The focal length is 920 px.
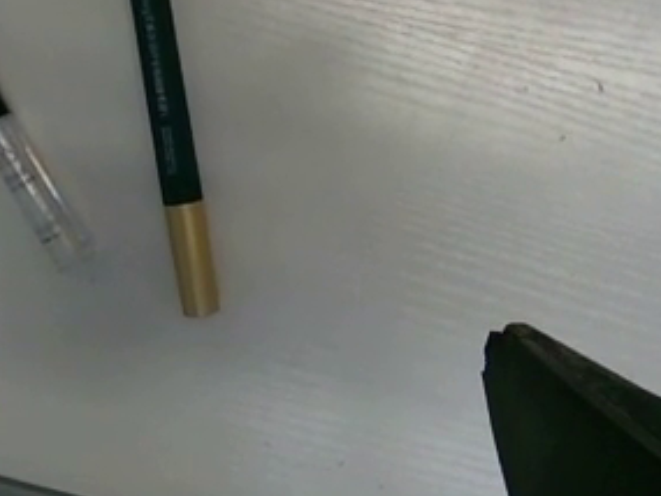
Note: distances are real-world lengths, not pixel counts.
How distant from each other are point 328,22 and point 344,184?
2.15 inches

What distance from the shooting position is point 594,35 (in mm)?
303

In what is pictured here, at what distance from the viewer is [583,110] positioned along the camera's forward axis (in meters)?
0.308

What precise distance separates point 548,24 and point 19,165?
0.597ft

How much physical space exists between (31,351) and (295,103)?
0.428ft

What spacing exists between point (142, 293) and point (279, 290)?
4.8cm

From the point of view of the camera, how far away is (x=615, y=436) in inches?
4.04

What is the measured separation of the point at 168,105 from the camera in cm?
29.6

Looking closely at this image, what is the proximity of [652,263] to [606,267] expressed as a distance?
0.050 feet

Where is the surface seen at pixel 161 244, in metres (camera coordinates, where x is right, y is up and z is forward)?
(-0.059, 0.001, 0.315)

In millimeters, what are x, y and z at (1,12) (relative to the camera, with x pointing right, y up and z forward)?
(-112, 80, 298)

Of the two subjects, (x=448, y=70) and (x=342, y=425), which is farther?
(x=342, y=425)

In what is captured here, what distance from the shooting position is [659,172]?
1.026 ft

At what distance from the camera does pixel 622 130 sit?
0.310 meters

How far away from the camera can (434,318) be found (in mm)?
323

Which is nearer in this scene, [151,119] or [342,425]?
[151,119]

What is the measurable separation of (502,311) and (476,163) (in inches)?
2.06

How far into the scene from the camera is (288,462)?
13.13 inches

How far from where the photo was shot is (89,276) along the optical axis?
31.8 cm

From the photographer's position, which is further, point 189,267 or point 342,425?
point 342,425

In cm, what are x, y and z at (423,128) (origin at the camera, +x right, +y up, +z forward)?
(3.0, 4.0, 30.9)
